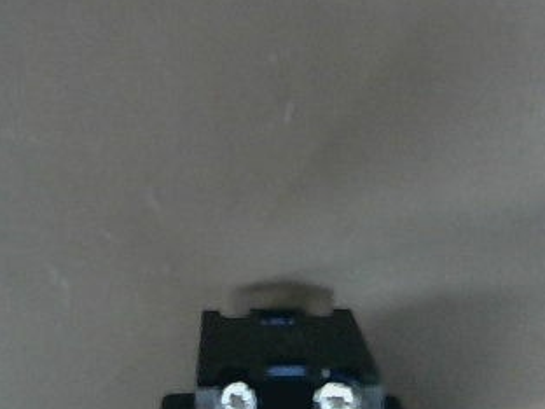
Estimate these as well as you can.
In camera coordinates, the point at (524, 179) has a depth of 168 mm.
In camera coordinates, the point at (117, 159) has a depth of 158 mm.
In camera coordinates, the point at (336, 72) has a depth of 159 mm.
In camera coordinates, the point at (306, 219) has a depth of 165 mm.
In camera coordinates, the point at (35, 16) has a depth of 150 mm.
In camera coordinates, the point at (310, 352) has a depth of 142 mm.
